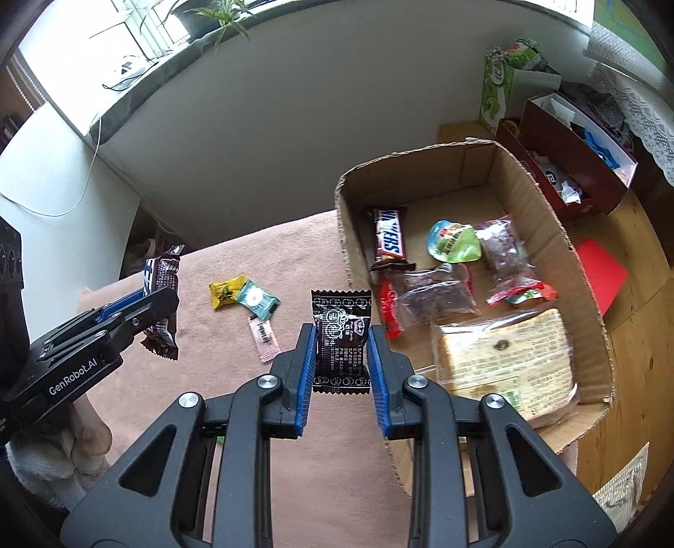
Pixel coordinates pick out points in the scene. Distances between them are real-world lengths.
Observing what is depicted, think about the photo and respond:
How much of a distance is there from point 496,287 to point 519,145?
52.3cm

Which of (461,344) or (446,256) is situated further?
(446,256)

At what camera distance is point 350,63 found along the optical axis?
46.0 cm

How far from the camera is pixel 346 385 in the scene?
0.115m

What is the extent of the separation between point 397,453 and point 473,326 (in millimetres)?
102

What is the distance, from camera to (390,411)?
6.9 cm

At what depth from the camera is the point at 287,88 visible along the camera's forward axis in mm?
494

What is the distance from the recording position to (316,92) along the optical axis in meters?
0.521

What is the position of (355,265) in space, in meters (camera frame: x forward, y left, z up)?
(0.192, -0.013, 0.001)

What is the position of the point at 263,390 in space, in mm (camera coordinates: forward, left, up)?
(73, 24, -39)

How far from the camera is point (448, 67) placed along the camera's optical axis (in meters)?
0.474

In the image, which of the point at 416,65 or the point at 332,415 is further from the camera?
the point at 416,65

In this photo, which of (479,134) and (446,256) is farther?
(479,134)

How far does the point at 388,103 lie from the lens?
1.887ft

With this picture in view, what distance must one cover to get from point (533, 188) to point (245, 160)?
69.6cm

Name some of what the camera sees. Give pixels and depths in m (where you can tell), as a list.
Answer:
- black candy packet (342, 337): 0.116 m
- cardboard box (585, 295)

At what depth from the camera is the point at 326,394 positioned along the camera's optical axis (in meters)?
0.204

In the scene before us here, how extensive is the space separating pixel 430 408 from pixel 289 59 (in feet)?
2.055
